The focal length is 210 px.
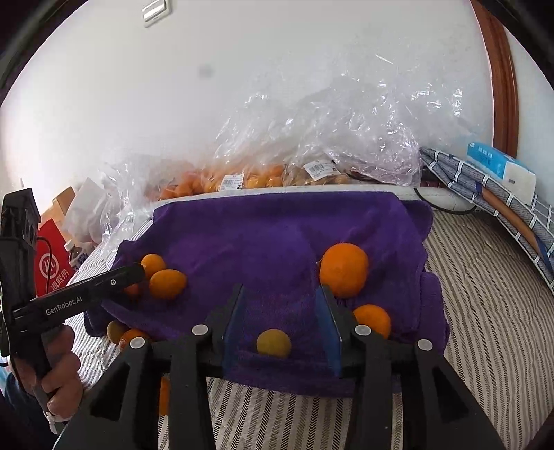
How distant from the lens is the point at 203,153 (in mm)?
432

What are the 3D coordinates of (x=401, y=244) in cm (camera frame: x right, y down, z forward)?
(11.4, 0.8, 18.1)

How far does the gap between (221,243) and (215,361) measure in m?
0.205

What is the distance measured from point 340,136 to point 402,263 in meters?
0.234

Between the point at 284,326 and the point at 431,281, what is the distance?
0.387 ft

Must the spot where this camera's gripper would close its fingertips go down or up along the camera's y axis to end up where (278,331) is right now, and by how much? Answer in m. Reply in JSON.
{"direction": "down", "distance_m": 0.029}

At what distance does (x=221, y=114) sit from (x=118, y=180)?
0.806 feet

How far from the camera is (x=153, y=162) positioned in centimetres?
34.9

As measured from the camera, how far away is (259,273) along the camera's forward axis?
0.206 m

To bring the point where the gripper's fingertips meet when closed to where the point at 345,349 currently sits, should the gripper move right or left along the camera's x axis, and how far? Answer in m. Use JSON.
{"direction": "right", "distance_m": 0.023}

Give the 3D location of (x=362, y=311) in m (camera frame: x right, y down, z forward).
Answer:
(0.052, 0.048, 0.123)

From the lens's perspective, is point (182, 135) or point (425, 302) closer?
point (425, 302)

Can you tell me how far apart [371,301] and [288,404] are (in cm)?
10.0

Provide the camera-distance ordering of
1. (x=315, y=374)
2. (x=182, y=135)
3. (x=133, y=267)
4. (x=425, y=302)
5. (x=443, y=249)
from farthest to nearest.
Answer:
(x=182, y=135), (x=443, y=249), (x=133, y=267), (x=425, y=302), (x=315, y=374)

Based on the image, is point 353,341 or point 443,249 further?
point 443,249

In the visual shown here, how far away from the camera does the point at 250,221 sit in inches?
11.07

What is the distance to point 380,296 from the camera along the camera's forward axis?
0.514 ft

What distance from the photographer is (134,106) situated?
38.6cm

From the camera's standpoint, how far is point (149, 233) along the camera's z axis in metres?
0.263

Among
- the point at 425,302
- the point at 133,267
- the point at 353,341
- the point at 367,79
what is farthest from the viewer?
the point at 367,79

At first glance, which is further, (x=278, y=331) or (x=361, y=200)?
(x=361, y=200)

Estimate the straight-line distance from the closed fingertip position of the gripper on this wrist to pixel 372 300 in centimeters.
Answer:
7.8

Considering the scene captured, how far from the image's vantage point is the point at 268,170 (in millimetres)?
356

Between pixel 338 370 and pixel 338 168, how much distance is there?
1.065 ft

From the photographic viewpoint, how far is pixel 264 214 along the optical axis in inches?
10.98

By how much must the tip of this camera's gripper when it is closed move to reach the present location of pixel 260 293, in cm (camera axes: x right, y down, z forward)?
(-1.9, 1.5, 5.8)

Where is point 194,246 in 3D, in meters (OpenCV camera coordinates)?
(-0.114, 0.014, 0.265)
